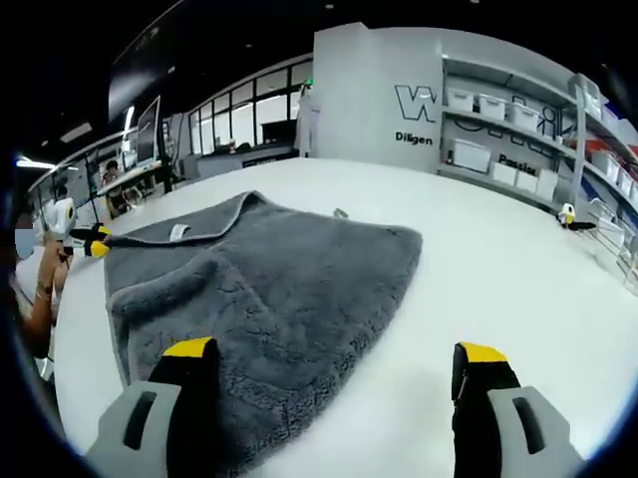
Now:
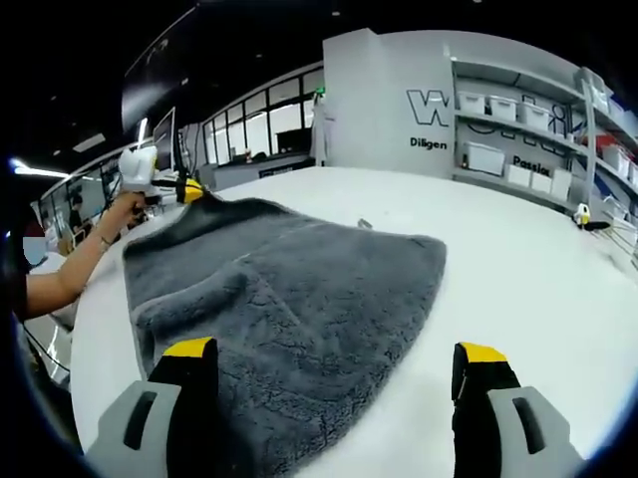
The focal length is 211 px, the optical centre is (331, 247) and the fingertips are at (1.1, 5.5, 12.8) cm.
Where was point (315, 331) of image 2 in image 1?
[281, 318]
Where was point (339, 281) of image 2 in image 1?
[308, 269]
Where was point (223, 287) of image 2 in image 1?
[195, 273]
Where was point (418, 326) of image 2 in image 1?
[387, 315]
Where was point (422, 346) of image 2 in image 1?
[392, 336]
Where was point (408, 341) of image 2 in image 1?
[376, 330]
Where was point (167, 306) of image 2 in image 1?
[140, 293]
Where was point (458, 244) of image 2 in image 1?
[436, 237]
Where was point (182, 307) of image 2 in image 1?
[154, 293]
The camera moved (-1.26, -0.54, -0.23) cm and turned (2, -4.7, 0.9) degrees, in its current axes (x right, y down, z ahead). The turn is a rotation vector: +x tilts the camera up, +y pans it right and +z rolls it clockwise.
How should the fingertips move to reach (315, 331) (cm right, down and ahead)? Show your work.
Match in image 1: (281, 318)
Lens distortion: too large to triangulate
Estimated depth ≈ 15.9 cm
Right of the camera ≈ -1.2 cm
Down from the camera ≈ 6.7 cm
From the fingertips = (right, down, depth) − fingertips = (-1.2, 6.7, 15.9) − (1.1, 5.5, 12.8) = (-2.3, 1.2, 3.1) cm
Between the fingers? no
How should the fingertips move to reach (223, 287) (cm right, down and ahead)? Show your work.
Match in image 1: (195, 273)
Lens distortion: too large to triangulate
Estimated depth ≈ 18.0 cm
Right of the camera ≈ -10.2 cm
Down from the camera ≈ 3.8 cm
From the fingertips = (right, down, depth) − fingertips = (-10.2, 3.8, 18.0) − (1.1, 5.5, 12.8) = (-11.3, -1.7, 5.2) cm
Between the fingers? no
